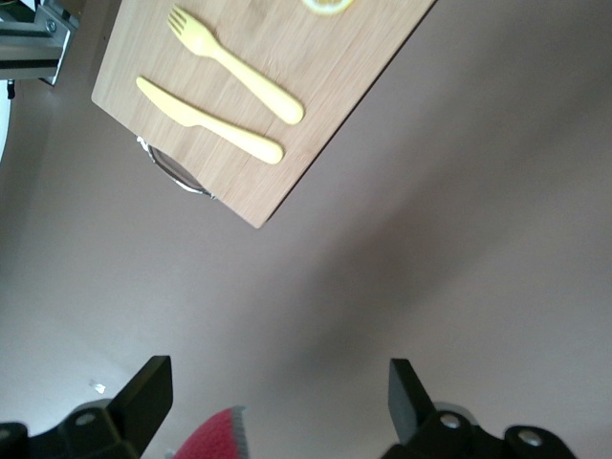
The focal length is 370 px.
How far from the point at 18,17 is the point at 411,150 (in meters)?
0.428

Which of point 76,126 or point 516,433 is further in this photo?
point 76,126

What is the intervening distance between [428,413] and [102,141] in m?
0.470

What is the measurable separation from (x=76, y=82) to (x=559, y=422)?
0.704 meters

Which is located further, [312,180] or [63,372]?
[63,372]

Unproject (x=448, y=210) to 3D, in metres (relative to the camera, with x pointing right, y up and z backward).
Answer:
(0.143, 0.021, -0.377)

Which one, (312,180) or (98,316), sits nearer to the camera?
(312,180)

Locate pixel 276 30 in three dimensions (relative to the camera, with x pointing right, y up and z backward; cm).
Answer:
(-2.9, 18.2, -33.4)

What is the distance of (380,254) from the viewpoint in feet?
1.367

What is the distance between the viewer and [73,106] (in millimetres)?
436

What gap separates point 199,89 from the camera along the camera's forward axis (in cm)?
37.6

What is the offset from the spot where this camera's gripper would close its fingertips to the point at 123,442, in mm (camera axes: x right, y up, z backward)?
(-35, 7, 73)

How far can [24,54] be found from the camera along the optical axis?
371mm

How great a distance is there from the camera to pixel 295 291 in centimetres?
46.7

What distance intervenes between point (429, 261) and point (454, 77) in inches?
7.36

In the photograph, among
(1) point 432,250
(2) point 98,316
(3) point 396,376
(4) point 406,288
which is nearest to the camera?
(3) point 396,376

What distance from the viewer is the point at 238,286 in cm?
48.7

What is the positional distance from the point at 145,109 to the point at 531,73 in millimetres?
378

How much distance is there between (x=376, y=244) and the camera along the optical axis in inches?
16.22

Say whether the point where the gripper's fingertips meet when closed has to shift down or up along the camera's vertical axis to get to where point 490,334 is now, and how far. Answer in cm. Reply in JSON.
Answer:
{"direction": "down", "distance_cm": 5.9}

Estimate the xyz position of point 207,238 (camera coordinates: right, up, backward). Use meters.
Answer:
(-0.127, -0.010, -0.467)

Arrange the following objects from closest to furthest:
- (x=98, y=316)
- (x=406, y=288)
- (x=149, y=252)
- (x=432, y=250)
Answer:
(x=432, y=250) → (x=406, y=288) → (x=149, y=252) → (x=98, y=316)

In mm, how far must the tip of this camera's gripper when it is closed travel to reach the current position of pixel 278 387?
422

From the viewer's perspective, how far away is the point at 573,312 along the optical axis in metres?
0.388

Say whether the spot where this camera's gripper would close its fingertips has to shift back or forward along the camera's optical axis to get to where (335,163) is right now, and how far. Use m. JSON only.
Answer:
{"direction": "forward", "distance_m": 0.222}

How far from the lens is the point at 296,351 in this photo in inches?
20.02

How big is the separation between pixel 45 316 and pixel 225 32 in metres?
0.568
